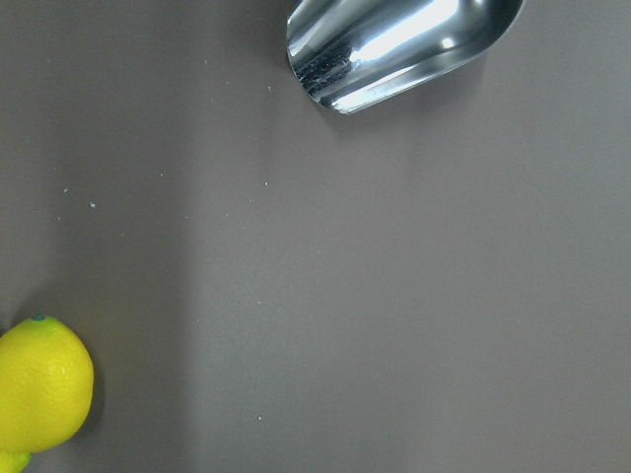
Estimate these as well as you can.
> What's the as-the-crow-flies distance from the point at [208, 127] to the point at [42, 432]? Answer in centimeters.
22.0 centimetres
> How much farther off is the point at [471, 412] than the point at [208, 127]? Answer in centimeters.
I'd say 5.7 centimetres.
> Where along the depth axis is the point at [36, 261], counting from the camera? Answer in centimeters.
31.4 centimetres or so.
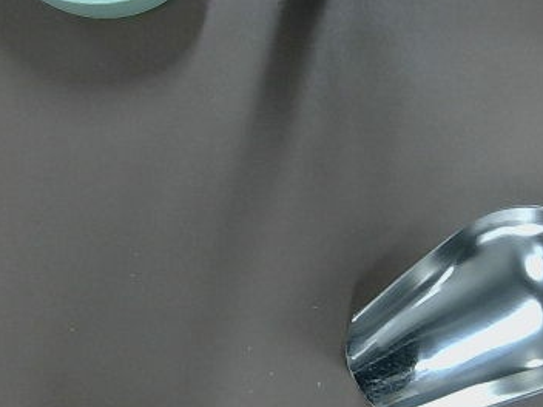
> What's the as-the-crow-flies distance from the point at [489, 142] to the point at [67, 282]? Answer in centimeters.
25.9 centimetres
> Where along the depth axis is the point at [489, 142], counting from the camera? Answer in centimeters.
42.7 centimetres or so.
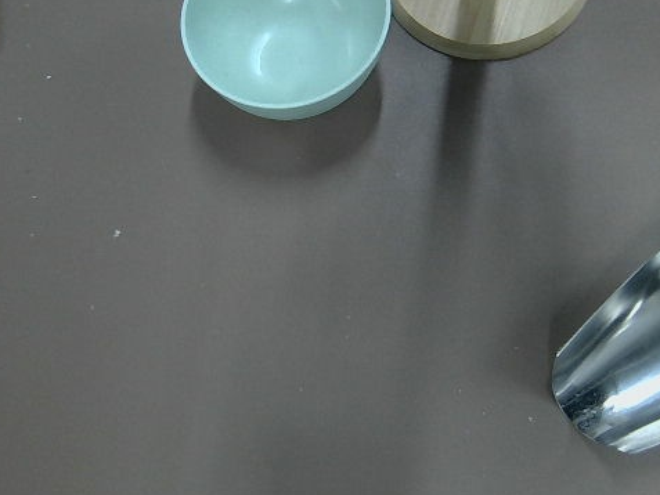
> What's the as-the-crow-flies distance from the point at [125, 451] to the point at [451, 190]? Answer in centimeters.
26.7 centimetres
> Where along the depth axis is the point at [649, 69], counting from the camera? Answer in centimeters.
42.7 centimetres or so.
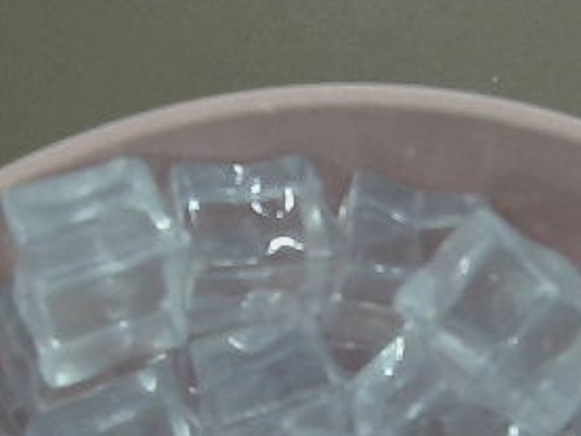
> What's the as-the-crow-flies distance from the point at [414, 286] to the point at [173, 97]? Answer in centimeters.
10.5 centimetres
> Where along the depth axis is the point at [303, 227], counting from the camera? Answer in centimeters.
16.2 centimetres or so.
